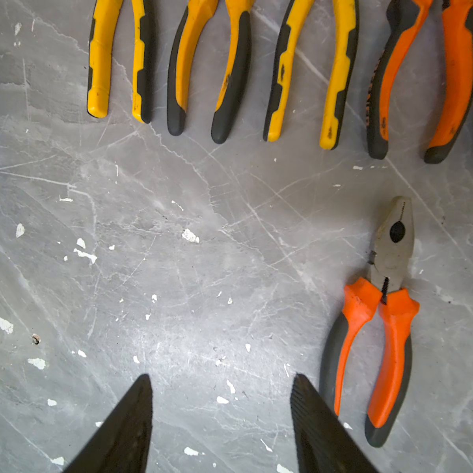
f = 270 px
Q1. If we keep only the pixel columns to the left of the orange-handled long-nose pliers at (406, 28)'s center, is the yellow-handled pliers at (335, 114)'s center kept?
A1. yes

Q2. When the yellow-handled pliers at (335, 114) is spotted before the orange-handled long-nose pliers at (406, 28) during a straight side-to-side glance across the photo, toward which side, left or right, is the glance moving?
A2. right

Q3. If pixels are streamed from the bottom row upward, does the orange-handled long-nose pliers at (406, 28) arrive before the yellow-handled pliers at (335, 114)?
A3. no

